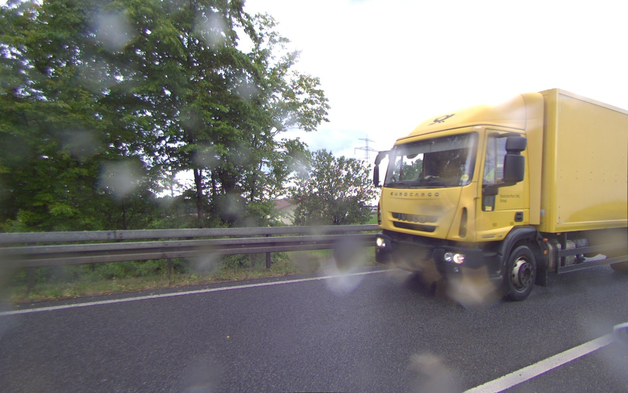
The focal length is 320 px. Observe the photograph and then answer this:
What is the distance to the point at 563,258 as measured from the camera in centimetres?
579

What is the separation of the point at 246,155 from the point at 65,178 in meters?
4.60

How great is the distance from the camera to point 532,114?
5.56m

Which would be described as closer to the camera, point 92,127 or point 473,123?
point 473,123

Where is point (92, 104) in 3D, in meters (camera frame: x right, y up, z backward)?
(-4.65, 1.87, -6.68)

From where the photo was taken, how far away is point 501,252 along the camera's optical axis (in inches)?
200

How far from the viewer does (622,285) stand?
6.01m

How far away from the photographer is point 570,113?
5.60 meters

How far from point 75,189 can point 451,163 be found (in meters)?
8.86

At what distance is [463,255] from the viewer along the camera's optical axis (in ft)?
18.3

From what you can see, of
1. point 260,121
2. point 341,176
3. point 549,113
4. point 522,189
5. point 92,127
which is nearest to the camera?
point 522,189

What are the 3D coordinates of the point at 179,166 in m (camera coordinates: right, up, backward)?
(-3.49, 0.80, -8.19)

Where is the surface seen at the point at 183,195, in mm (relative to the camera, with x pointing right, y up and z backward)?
(-3768, 93, -9102)

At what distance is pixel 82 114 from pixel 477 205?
7797mm

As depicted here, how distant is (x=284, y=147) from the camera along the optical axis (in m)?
12.3

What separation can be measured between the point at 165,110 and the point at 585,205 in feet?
29.5

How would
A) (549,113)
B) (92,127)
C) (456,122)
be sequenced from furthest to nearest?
(92,127)
(456,122)
(549,113)

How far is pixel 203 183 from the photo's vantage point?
1194cm

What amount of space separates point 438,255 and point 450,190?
1185mm

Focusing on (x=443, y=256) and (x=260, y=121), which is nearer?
(x=443, y=256)

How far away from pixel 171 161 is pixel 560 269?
29.3 ft

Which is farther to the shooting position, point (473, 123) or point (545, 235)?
point (473, 123)

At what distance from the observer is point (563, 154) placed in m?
5.57
